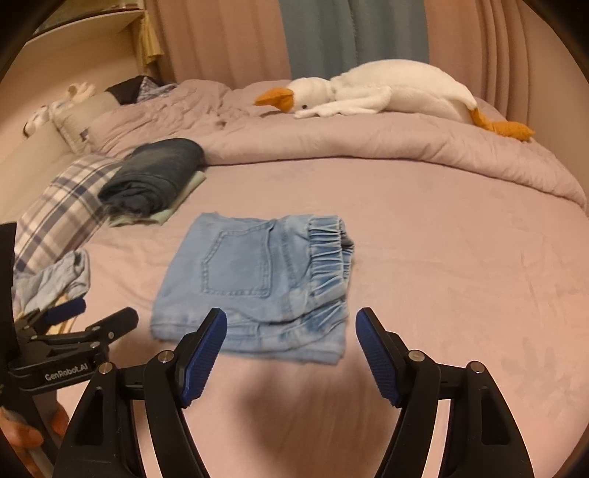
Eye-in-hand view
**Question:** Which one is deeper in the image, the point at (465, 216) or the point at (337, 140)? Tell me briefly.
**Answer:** Probably the point at (337, 140).

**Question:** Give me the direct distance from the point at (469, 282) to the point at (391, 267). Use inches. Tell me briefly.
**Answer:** Somewhere around 4.6 in.

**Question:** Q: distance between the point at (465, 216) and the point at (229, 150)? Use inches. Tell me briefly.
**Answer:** They're about 21.6 in apart.

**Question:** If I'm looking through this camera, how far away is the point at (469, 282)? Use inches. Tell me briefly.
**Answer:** That's 9.4 in.

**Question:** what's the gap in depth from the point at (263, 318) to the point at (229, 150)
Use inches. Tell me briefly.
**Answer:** About 12.8 in.

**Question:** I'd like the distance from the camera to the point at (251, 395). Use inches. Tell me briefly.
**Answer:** It's roughly 7.7 in from the lens.

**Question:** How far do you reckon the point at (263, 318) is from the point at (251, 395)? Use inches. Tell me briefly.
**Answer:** roughly 3.4 in

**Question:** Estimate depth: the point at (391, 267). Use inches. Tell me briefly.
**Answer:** The point at (391, 267) sits about 10.9 in away.

